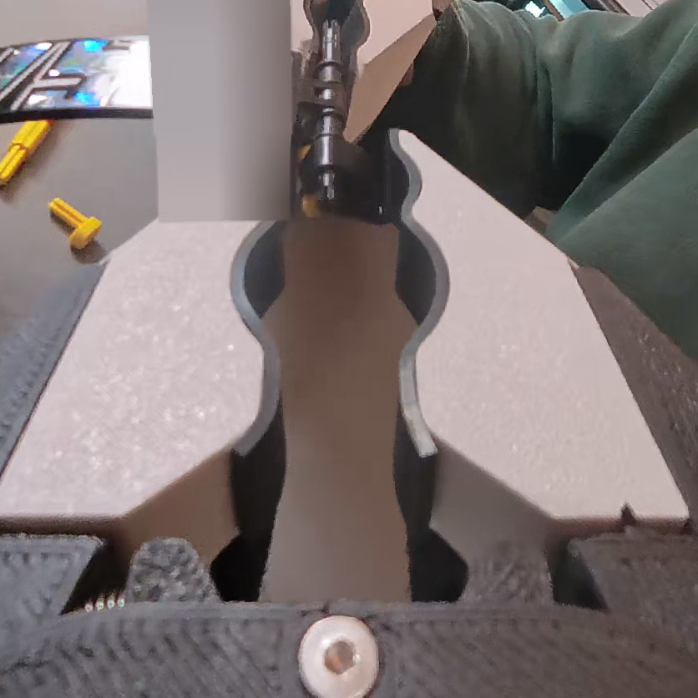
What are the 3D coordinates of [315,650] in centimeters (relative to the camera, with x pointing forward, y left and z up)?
(5.8, 0.3, -2.2)

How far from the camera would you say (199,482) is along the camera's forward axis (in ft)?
0.23

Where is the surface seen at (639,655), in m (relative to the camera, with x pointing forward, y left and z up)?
(0.057, -0.022, -0.022)

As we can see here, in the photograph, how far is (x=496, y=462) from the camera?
0.07 metres

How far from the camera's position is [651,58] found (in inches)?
14.35

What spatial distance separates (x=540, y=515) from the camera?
69mm

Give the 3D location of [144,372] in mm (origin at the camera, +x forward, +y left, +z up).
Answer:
(81, 24, -2)

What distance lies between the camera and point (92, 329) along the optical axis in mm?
85

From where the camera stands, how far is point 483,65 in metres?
0.37

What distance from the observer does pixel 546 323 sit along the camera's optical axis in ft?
0.29

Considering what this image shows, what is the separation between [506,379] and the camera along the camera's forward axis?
8.1 cm

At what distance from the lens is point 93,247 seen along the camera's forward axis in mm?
205
